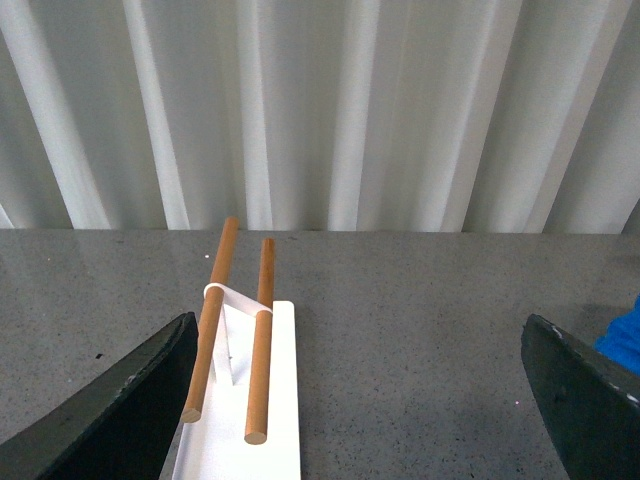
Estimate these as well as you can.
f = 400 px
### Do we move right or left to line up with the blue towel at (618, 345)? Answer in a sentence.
For alignment with the blue towel at (618, 345), the direction of travel is right.

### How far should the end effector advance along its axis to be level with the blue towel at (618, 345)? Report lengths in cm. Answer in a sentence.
For the fingertips to be even with the blue towel at (618, 345), the arm must advance 19 cm.

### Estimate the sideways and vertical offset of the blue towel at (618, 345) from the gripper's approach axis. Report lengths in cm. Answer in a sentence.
The sideways and vertical offset from the gripper's axis to the blue towel at (618, 345) is 27 cm to the right and 19 cm down.

